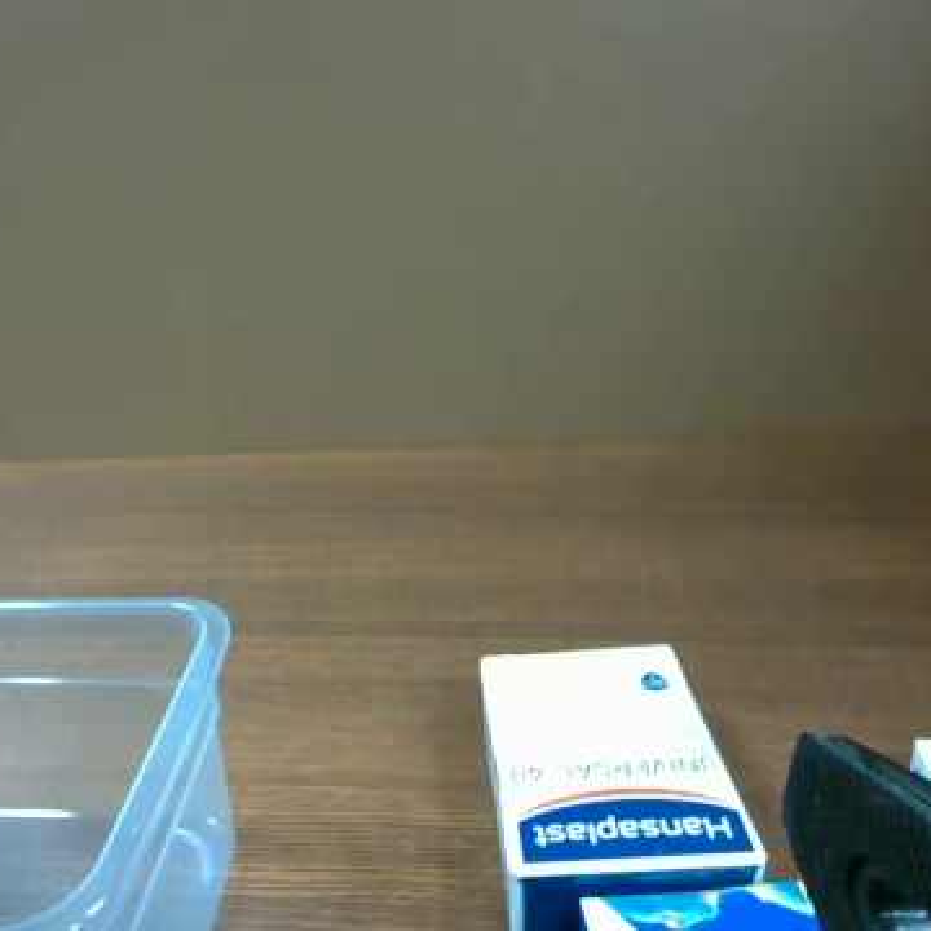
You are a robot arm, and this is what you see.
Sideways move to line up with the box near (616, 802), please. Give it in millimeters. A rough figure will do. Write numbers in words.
Right: seventy millimetres.

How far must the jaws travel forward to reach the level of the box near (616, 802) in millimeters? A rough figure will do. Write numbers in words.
One hundred thirty-six millimetres.

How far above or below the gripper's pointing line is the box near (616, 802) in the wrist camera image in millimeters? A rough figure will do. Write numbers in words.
Down: one hundred forty-eight millimetres.

